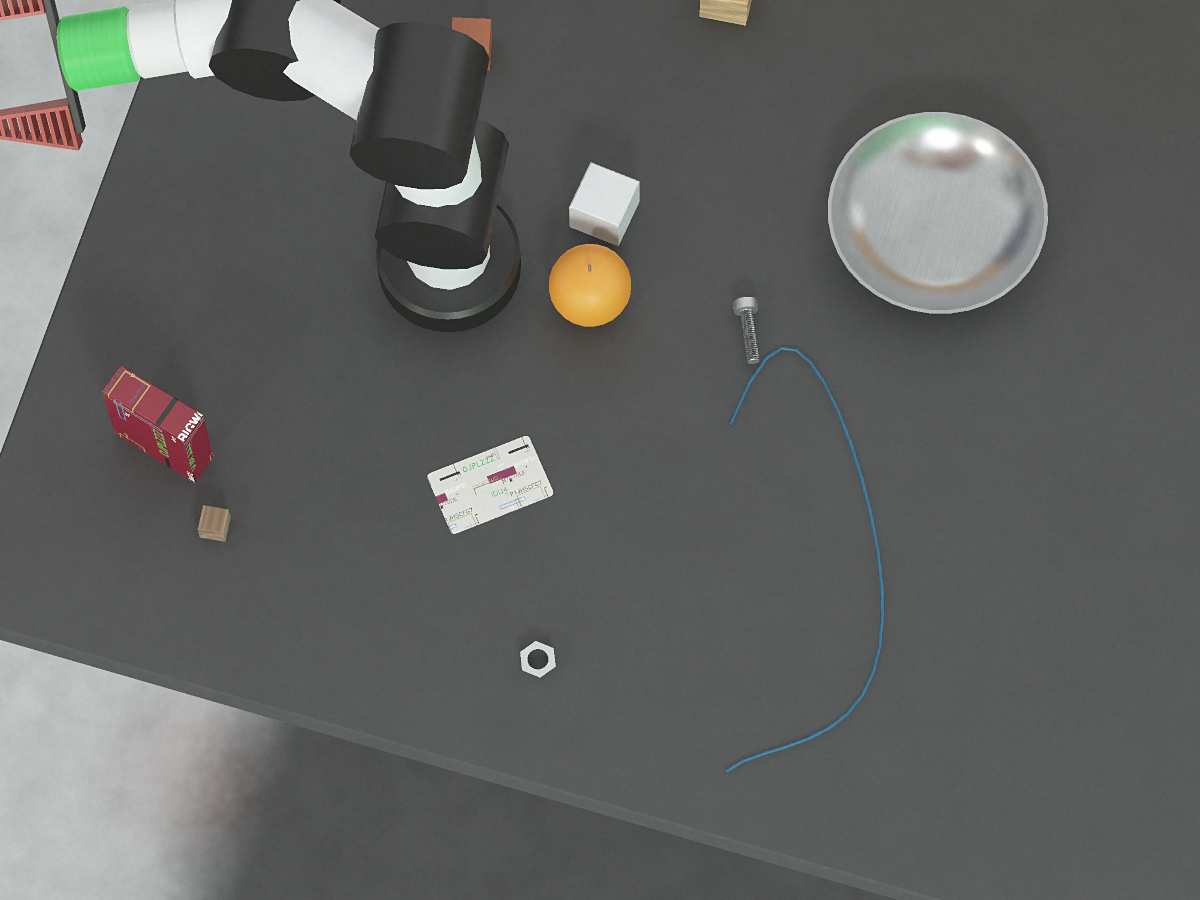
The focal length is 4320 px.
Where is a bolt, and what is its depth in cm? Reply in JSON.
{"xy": [746, 314], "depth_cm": 340.0}
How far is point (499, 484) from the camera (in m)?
3.365
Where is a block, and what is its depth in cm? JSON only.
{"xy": [604, 204], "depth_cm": 340.3}
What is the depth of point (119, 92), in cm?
427.5
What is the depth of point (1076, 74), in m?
3.487
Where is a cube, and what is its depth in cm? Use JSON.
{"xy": [214, 523], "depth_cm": 333.4}
